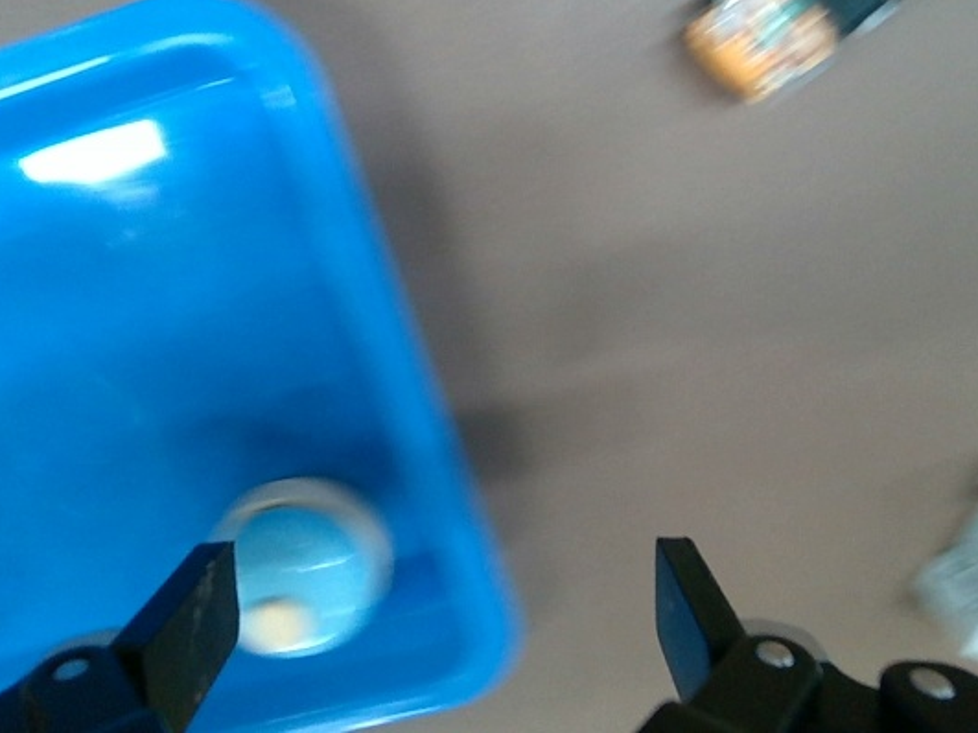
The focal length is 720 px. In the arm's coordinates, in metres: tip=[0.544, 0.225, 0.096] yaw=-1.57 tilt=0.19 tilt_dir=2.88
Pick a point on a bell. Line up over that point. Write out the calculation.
Bell: at (295, 568)
Going straight down, the gripper lands at: (473, 376)
Error right in the image: about -0.060 m
Error up in the image: about -0.058 m
Image right, in the arm's axes = (cos(yaw), sin(yaw)) = (cos(-1.57), sin(-1.57)) = (0.001, -1.000)
Image up, in the arm's axes = (-sin(yaw), cos(yaw)) = (1.000, 0.001)
Move = error right * image right + error up * image up = -0.060 * (0.001, -1.000) + (-0.058) * (1.000, 0.001) = (-0.058, 0.060) m
New position = tip + move = (0.544, 0.225) + (-0.058, 0.060) = (0.486, 0.285) m
Distance to move = sqrt((-0.058)^2 + 0.060^2) = 0.083 m
Lined up already (within 0.02 m)? 0.083 >= 0.02, so no
